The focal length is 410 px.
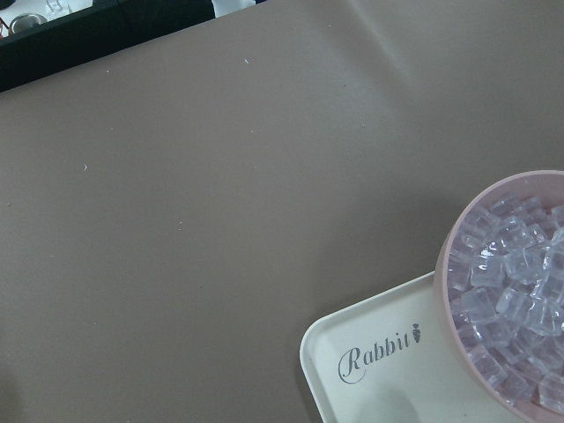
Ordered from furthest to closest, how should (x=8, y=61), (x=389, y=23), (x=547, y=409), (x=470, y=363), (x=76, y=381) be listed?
1. (x=389, y=23)
2. (x=8, y=61)
3. (x=76, y=381)
4. (x=547, y=409)
5. (x=470, y=363)

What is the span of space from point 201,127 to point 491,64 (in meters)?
0.353

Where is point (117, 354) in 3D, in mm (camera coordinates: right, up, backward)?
(-150, -128, -373)

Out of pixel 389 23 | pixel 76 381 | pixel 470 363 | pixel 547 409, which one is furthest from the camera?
pixel 389 23

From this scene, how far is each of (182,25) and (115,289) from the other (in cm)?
32.9

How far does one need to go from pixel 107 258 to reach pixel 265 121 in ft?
0.722

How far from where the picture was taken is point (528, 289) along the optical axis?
335 millimetres

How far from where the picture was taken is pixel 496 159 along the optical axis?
44.8cm

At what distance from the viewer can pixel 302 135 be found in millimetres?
453

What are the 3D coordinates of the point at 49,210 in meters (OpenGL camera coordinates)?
(-0.237, 0.004, -0.418)

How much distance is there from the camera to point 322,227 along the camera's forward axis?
1.373 ft

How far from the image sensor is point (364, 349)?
14.87 inches

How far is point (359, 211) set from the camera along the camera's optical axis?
425 mm

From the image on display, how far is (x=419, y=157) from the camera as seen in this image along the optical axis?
1.469 ft

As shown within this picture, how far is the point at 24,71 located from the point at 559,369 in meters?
0.597

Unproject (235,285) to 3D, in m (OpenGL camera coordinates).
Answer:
(-0.045, -0.070, -0.396)

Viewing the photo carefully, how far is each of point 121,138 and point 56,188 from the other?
0.273ft

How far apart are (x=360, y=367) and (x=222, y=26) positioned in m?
0.416

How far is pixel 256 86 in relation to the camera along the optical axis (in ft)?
1.552

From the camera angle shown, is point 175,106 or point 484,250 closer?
point 484,250

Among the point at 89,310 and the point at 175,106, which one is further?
the point at 175,106

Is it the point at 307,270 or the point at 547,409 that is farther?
the point at 307,270

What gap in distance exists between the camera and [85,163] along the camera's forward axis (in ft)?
1.431
